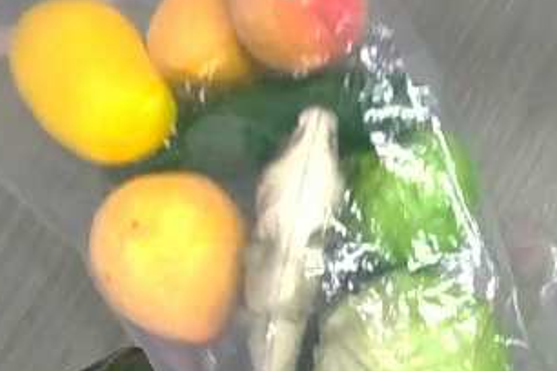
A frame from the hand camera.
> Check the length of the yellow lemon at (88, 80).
3.4 inches
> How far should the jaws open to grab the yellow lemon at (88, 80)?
2.4 inches
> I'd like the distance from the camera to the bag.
13.4 inches
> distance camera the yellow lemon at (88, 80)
12.5 inches
